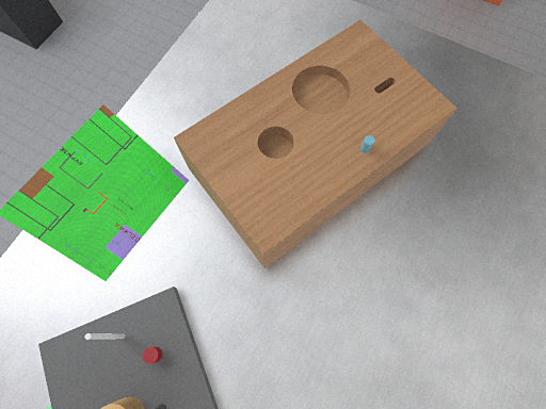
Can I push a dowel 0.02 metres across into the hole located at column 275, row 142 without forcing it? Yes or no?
Yes.
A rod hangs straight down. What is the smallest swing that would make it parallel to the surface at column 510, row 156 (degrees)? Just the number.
90
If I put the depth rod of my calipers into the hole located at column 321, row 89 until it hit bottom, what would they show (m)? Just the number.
0.01
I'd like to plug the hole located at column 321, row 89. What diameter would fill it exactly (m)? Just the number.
0.05
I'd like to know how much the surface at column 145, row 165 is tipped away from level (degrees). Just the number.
40
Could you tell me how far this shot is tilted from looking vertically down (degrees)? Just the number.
20
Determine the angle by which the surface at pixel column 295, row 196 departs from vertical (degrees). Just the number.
90
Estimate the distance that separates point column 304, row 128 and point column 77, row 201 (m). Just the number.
0.21
